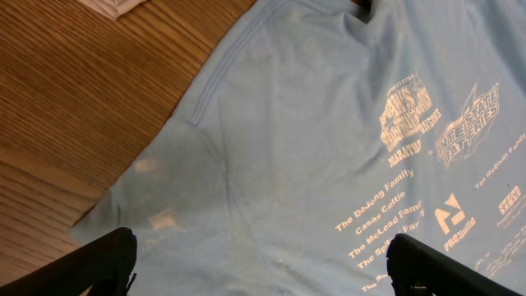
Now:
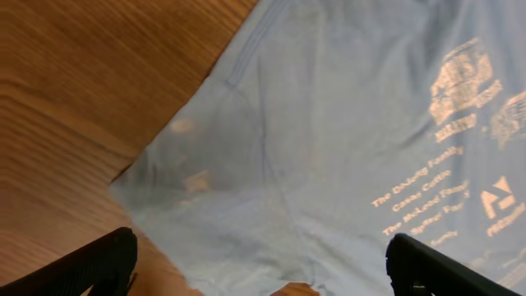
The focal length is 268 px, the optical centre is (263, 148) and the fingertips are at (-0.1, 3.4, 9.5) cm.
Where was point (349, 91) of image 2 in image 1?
[306, 125]
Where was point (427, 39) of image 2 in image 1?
[372, 75]
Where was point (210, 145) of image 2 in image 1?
[175, 183]
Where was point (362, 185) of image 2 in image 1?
[325, 211]
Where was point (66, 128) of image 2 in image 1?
[25, 174]
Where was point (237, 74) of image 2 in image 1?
[199, 114]
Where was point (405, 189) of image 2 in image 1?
[365, 212]
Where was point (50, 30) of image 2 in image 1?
[9, 78]
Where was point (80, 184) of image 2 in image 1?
[39, 230]
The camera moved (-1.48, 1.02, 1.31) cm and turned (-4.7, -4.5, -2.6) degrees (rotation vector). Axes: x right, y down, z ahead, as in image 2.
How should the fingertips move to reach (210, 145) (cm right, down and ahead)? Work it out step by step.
In image 1: (175, 183)
Lens distortion: small
Corrected for the turn = (175, 183) rotated by (4.7, 4.5, 2.6) degrees = (197, 157)
Disparity in x = 197 - 210 = -13 px
Pixels from centre = 197 - 263 = -66 px
Depth = (focal length · move right - pixels from centre · move ahead) / disparity = (268 · (-1.48) - (-66) · 1.31) / (-13) = (-396.64 - (-86.46)) / (-13) = -310.18 / (-13) = 23.9 cm
Right of the camera = (x - centre x) · depth / focal length = (210 - 263) · 23.9 / 268 = -4.7 cm
Down from the camera = (y - centre y) · depth / focal length = (145 - 148) · 23.9 / 268 = -0.3 cm
Offset = (right, down, depth) - fingertips = (-4.7, -0.3, 23.9) - (-0.1, 3.4, 9.5) = (-4.6, -3.7, 14.4) cm
Is that point where the fingertips would close? no
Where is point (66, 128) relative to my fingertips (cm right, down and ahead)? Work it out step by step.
In image 1: (25, 174)
Lens distortion: small
Corrected for the turn = (25, 174) rotated by (4.7, 4.5, 2.6) degrees = (60, 141)
Disparity in y = 141 - 128 = 13 px
Pixels from centre = 141 - 148 = -7 px
Depth = (focal length · move down - pixels from centre · move ahead) / disparity = (268 · 1.02 - (-7) · 1.31) / 13 = (273.36 - (-9.17)) / 13 = 282.53 / 13 = 21.7 cm
Right of the camera ≈ -16.2 cm
Down from the camera ≈ -1.6 cm
Offset = (right, down, depth) - fingertips = (-16.2, -1.6, 21.7) - (-0.1, 3.4, 9.5) = (-16.1, -5.0, 12.2) cm
Is that point where the fingertips would close? no
